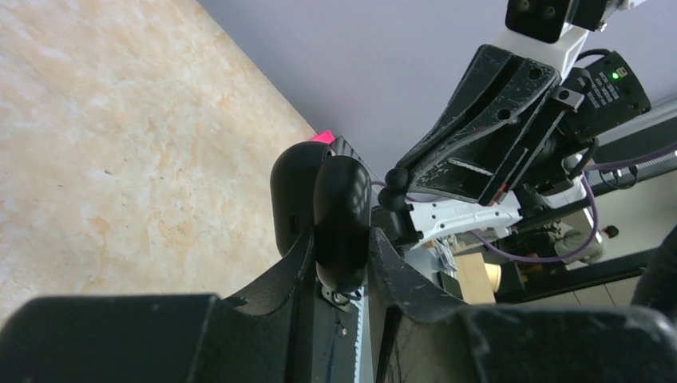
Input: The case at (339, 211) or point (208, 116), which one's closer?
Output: the case at (339, 211)
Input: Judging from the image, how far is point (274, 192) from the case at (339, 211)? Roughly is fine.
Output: 4cm
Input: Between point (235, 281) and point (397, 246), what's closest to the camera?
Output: point (235, 281)
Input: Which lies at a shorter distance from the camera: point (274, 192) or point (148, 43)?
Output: point (274, 192)
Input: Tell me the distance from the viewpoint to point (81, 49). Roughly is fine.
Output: 37cm
